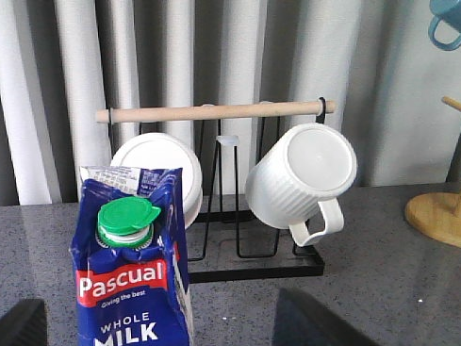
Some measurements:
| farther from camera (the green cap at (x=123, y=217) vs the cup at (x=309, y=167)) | cup |
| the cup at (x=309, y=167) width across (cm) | 11 |
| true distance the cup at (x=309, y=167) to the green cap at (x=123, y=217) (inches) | 9 |
